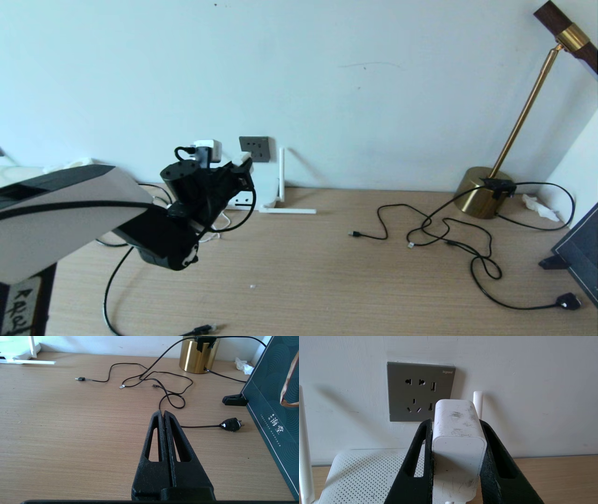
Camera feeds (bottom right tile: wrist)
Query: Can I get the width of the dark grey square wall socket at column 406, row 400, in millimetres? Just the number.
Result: 89
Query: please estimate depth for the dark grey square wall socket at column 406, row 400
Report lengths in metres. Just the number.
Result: 0.255
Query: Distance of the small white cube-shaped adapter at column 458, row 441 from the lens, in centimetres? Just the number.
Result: 9.2
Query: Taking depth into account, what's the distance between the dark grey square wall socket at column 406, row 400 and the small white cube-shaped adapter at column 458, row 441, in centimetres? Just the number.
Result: 18.0
